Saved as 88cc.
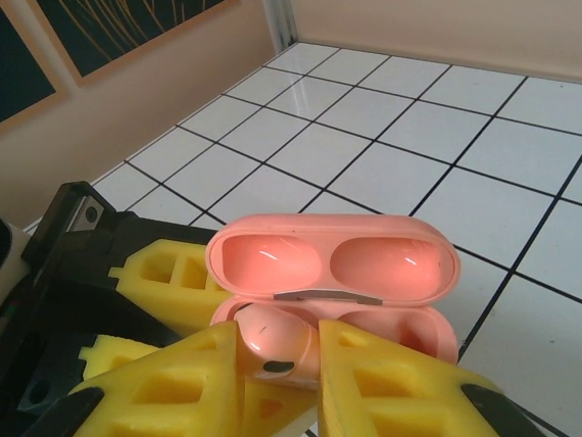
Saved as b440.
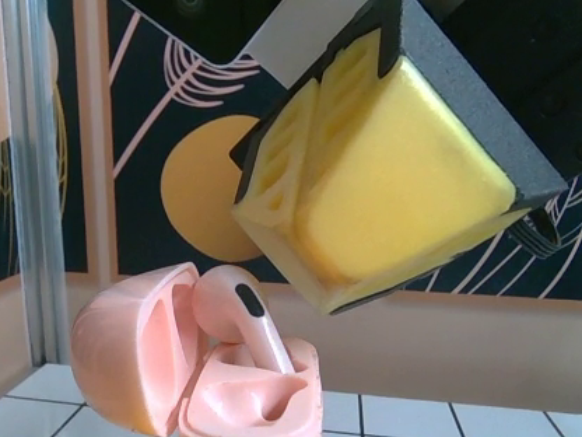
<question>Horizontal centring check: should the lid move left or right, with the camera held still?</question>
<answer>Right</answer>
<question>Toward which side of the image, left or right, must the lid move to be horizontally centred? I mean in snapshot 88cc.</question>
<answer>Left</answer>
